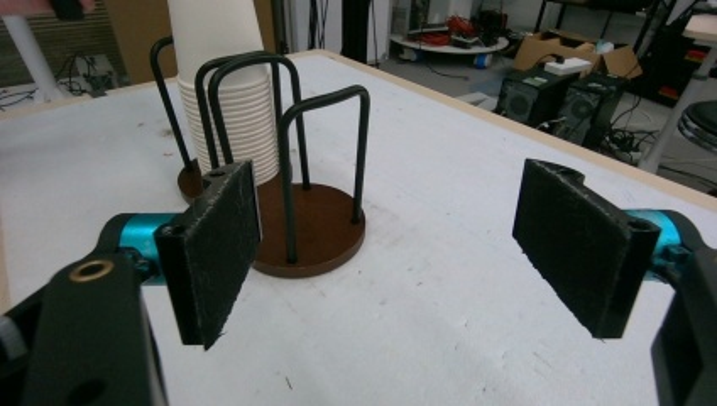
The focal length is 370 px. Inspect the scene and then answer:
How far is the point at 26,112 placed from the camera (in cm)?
48.1

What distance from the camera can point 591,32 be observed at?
2.934 m

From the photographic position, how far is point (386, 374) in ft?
0.694

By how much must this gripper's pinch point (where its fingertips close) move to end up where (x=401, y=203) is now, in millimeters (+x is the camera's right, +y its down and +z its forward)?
(31, -5, 228)

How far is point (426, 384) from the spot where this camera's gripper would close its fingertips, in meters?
0.139

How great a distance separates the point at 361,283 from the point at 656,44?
2872 millimetres

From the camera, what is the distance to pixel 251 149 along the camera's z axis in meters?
0.317

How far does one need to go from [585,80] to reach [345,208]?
5.625 ft

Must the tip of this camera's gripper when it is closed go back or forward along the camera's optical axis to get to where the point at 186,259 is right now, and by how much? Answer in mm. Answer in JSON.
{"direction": "back", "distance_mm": 44}

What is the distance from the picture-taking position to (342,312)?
0.245m

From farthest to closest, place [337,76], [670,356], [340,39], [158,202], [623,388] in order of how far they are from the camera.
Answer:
[340,39]
[337,76]
[158,202]
[623,388]
[670,356]

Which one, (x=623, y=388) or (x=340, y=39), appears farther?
(x=340, y=39)

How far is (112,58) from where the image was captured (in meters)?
1.905

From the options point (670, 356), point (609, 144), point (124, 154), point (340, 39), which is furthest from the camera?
point (609, 144)

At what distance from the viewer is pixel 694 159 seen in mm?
1745

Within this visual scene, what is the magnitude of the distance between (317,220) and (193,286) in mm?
232

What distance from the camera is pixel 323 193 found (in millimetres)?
332

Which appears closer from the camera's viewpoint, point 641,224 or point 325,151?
point 641,224

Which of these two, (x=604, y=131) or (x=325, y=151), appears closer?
(x=325, y=151)

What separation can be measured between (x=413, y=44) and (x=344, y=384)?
2.963m

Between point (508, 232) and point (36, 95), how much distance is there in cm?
225.3

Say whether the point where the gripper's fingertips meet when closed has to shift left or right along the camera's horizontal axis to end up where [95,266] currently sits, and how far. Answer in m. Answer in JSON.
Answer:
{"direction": "left", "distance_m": 0.057}

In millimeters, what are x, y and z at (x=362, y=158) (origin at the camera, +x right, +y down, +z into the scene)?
(3, -32, 266)

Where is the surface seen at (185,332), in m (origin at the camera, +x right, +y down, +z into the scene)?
(-0.035, 0.026, 0.073)

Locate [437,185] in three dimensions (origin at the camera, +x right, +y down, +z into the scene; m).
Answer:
(0.078, -0.017, 0.367)

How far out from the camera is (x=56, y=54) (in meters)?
1.840

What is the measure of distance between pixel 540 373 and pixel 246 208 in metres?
0.203
